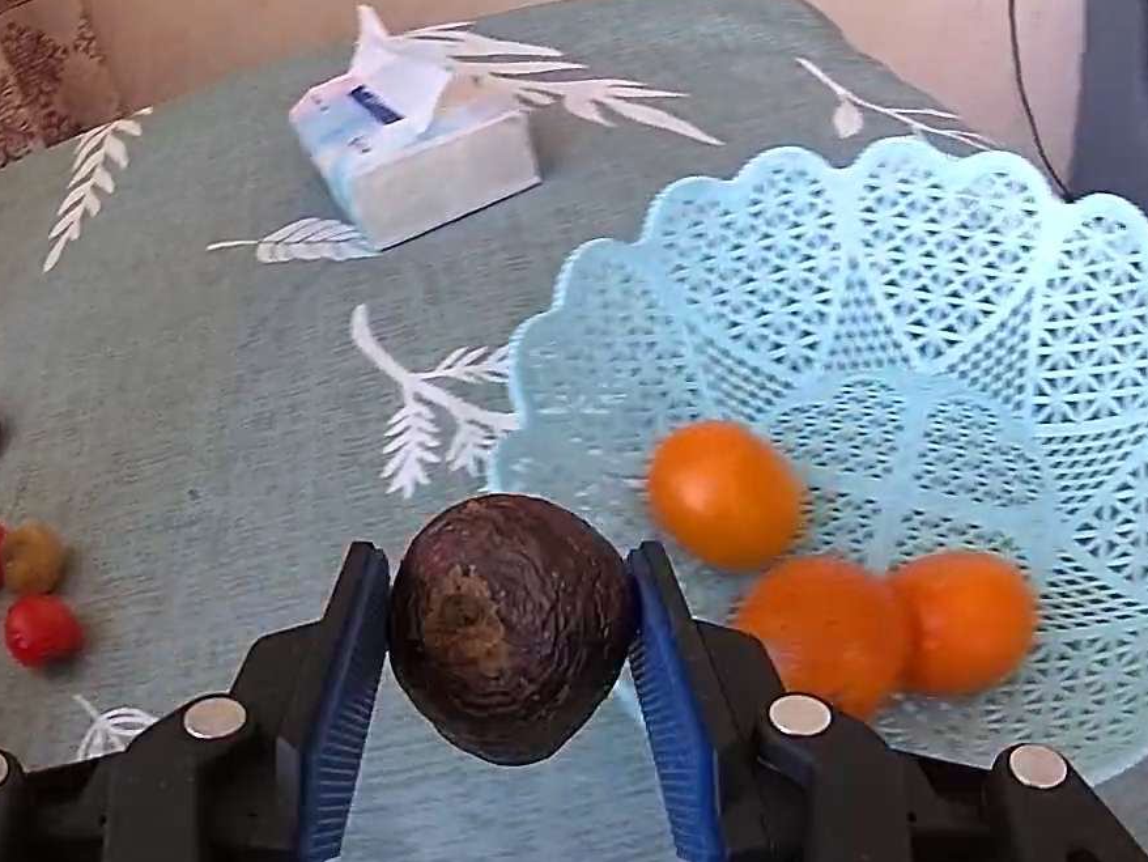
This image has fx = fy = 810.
**The dark brown fruit width?**
About 35 millimeters.

**Which sits closer to the camera, the dark brown fruit or the tissue box, in this frame?**
The dark brown fruit.

**Estimate the real-world distance between the dark brown fruit at (x=510, y=644) and the tissue box at (x=412, y=151).**
About 287 millimeters.

